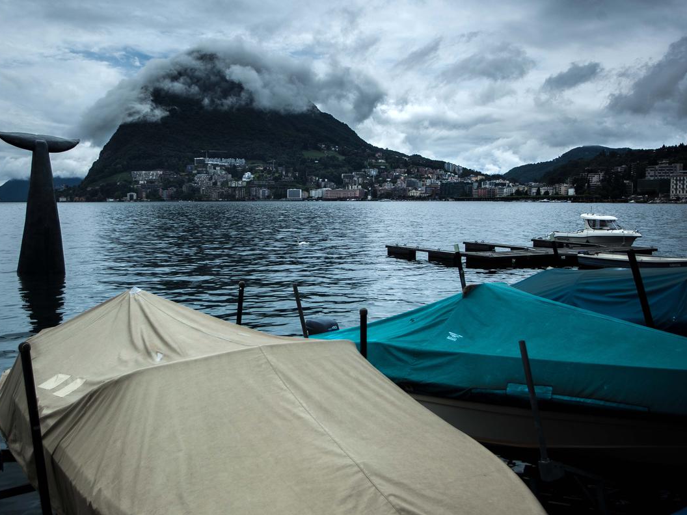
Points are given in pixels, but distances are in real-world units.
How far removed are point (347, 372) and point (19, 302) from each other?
24.0 meters

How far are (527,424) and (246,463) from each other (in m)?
6.71

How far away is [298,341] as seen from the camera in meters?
7.27

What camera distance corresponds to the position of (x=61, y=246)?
32.5 metres

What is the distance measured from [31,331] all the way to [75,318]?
12.7 m

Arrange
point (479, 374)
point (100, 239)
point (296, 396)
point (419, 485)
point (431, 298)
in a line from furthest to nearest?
point (100, 239) > point (431, 298) > point (479, 374) > point (296, 396) > point (419, 485)

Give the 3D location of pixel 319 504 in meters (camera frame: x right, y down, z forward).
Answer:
(-0.19, 1.99, 4.88)

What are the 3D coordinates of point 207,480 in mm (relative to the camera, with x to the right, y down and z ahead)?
(-1172, 1916, 5152)

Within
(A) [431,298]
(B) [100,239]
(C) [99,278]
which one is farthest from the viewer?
(B) [100,239]

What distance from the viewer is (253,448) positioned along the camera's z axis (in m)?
5.47

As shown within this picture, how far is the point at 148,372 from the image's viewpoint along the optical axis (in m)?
6.39

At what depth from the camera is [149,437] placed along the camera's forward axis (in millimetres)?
5655

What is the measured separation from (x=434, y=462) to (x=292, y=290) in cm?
2496

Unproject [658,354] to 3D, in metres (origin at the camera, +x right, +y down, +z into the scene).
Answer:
(4.99, 1.54, 10.02)

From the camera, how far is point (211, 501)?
495 cm

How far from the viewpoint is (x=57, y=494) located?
6.59 meters

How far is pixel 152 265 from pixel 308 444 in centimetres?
3689

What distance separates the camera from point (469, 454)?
592 cm

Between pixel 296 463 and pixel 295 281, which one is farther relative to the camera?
pixel 295 281

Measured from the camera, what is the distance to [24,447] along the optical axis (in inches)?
303

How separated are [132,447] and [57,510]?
1.97 metres

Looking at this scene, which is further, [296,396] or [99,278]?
[99,278]

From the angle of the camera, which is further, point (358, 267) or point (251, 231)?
point (251, 231)
